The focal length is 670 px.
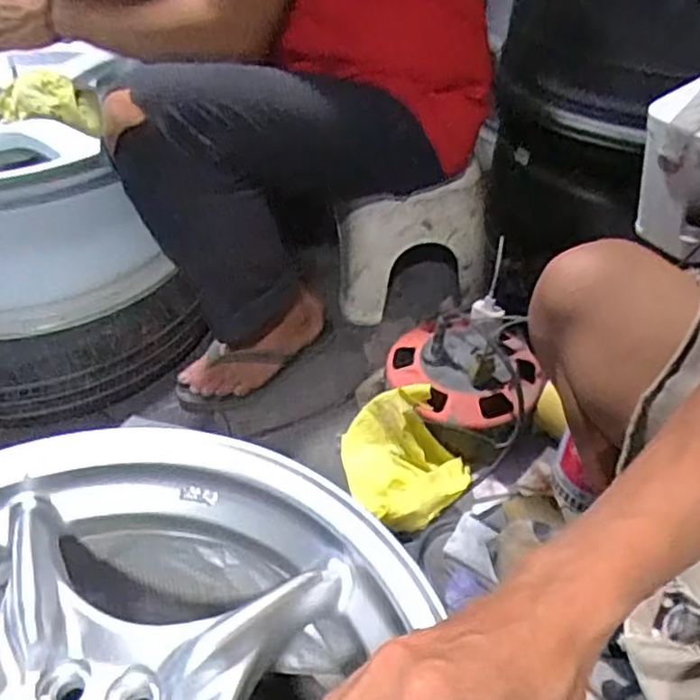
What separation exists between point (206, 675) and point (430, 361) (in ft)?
1.850

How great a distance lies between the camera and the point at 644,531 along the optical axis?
0.327 m

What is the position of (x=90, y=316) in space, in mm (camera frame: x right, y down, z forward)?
(-321, -42, 830)

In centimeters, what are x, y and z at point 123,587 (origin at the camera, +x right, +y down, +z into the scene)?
(-17.0, 17.8, 50.3)

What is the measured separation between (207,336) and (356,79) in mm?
407

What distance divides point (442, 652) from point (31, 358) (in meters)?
0.702

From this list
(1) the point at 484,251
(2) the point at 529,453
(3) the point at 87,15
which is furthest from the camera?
(1) the point at 484,251

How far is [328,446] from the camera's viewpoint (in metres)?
0.930

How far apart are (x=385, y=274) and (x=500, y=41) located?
41.0 cm

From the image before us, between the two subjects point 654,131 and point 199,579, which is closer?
point 199,579

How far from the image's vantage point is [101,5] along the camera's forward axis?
0.724 metres

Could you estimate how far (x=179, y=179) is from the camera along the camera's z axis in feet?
2.296

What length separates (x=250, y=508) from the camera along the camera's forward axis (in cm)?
44.4

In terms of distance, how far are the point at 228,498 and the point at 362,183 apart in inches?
20.84

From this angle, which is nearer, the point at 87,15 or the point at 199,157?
the point at 199,157

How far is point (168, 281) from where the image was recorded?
2.832 ft

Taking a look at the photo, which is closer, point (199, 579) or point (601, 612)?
point (601, 612)

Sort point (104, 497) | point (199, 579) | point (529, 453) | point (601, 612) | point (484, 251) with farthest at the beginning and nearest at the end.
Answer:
point (484, 251)
point (529, 453)
point (199, 579)
point (104, 497)
point (601, 612)

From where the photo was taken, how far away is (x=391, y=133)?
80.1 cm

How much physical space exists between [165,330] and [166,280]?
0.243 feet

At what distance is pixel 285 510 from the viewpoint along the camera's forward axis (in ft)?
1.418

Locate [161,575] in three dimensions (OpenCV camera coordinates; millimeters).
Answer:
(-141, 168, 500)

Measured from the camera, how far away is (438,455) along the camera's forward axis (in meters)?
0.832
